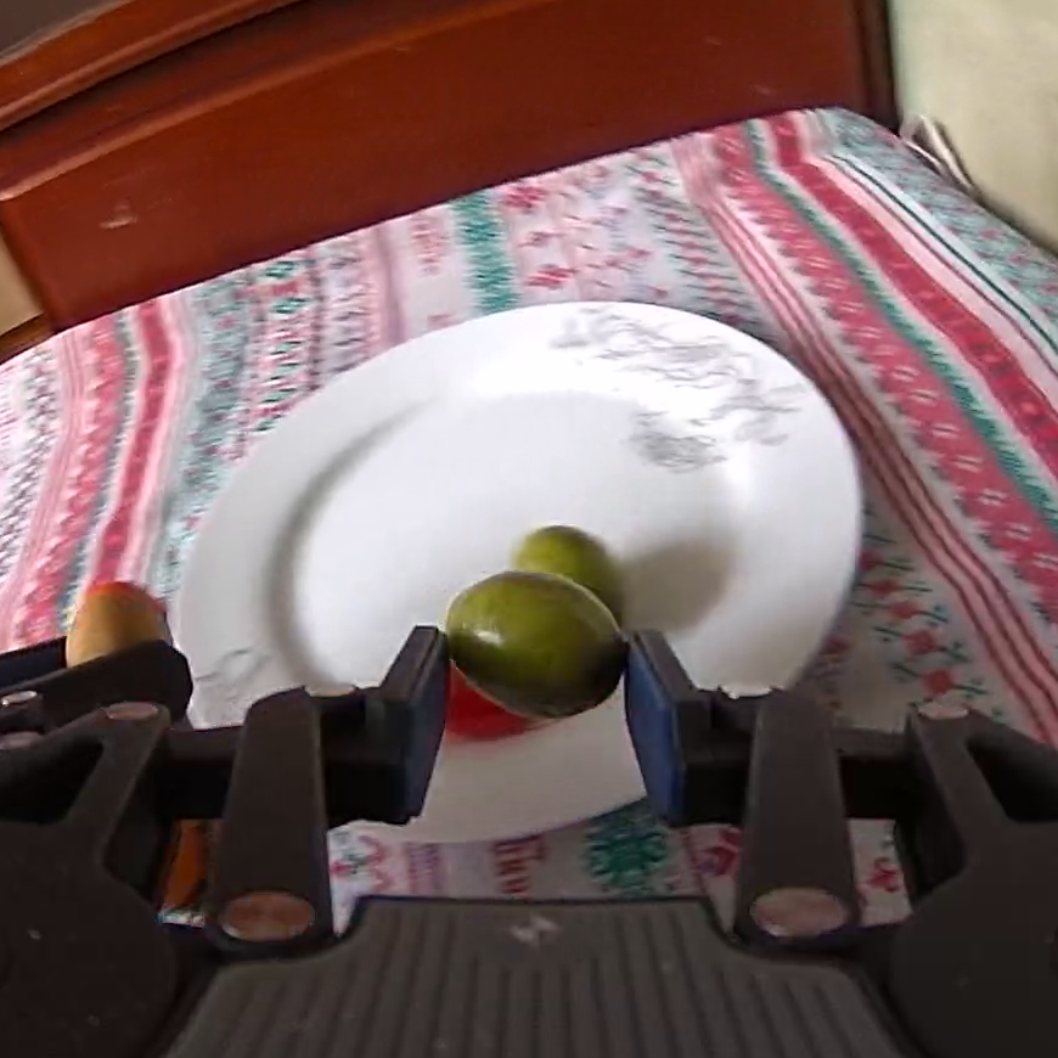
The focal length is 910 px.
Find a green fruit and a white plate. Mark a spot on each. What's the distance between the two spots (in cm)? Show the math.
Green fruit: at (533, 642), depth ≈ 13.9 cm
White plate: at (654, 428), depth ≈ 28.5 cm
Gap in the image plane ≈ 5.2 cm
Depth gap = 28.5 - 13.9 = 14.6 cm
Distance = √(gap in the image plane² + depth gap²) = √(5.2² + 14.6²) = 15.5 cm
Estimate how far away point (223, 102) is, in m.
0.37
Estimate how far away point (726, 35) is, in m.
0.38
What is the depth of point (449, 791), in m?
0.20
